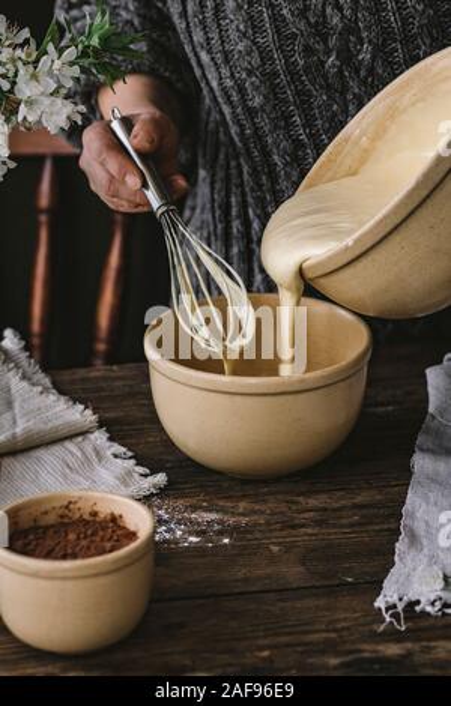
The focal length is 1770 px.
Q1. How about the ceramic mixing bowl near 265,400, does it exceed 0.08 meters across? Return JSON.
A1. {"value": true}

